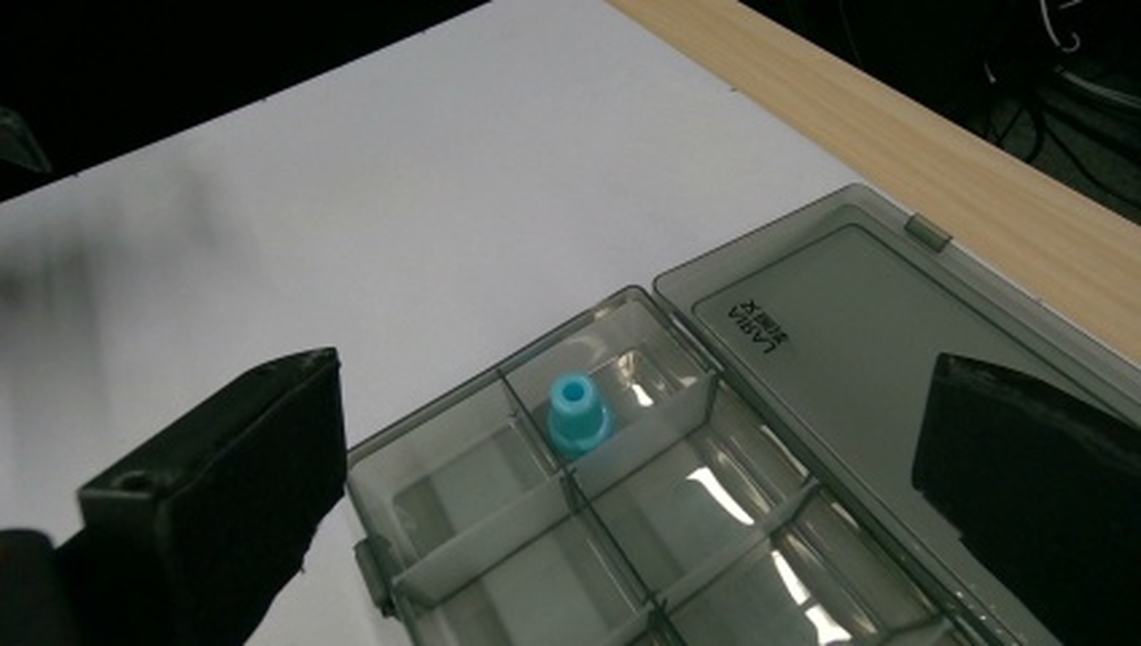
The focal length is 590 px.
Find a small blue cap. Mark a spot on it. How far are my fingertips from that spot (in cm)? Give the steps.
Where the fingertips would meet: pixel (615, 367), depth ≈ 11.2 cm
Small blue cap: pixel (577, 413), depth ≈ 20.8 cm
Ahead = object depth - fingertip depth = 20.8 - 11.2 = 9.6 cm
Right of the fingertips ≈ -0.6 cm
Down from the fingertips ≈ 2.3 cm
Straight-line distance = √(ahead² + right² + down²) = √(9.6² + (-0.6)² + 2.3²) = 9.9 cm
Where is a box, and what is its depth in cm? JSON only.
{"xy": [539, 536], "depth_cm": 22.1}
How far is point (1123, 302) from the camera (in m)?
0.266
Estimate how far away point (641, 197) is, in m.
0.314
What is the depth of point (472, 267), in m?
0.301
